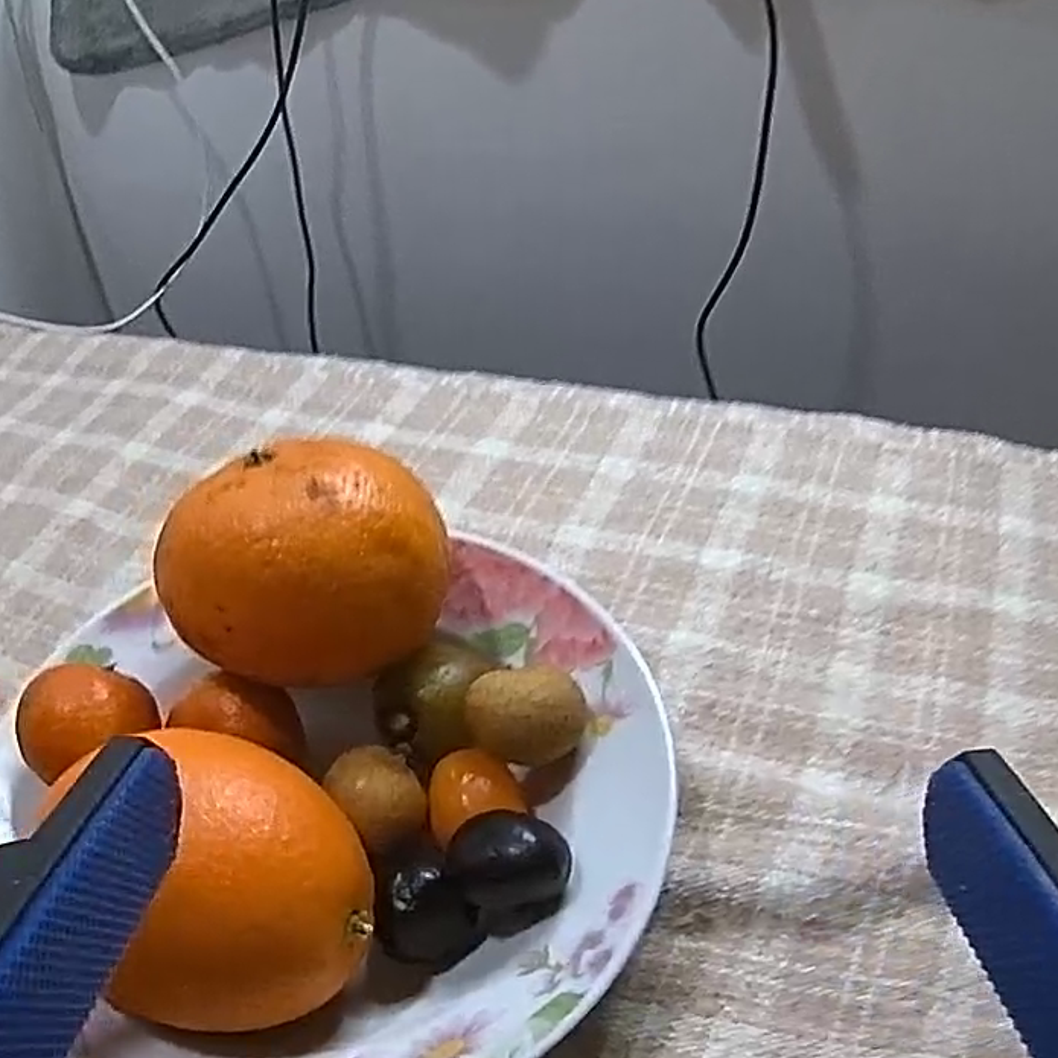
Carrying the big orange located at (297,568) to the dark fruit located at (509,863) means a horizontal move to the right in the frame.
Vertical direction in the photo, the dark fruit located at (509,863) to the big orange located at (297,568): up.
